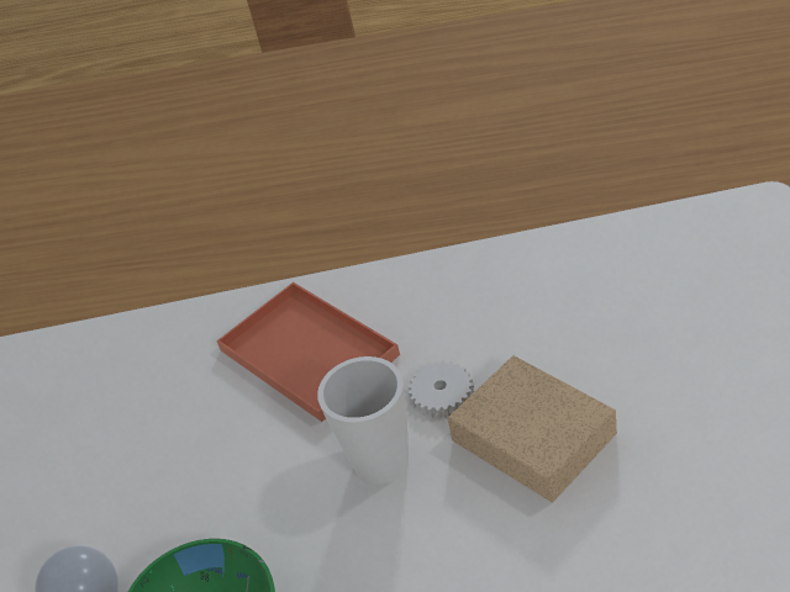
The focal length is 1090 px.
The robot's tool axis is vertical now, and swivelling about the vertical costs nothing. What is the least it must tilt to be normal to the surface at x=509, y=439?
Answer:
0 degrees
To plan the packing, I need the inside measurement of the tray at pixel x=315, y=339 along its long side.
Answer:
10.0 cm
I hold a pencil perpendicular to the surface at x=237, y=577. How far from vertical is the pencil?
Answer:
44 degrees
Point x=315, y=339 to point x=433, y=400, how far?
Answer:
10.5 cm
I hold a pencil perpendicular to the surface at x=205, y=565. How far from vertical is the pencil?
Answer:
53 degrees
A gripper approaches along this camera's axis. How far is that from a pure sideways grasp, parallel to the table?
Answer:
42 degrees
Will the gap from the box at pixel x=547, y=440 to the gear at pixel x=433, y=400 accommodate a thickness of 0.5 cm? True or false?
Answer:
True
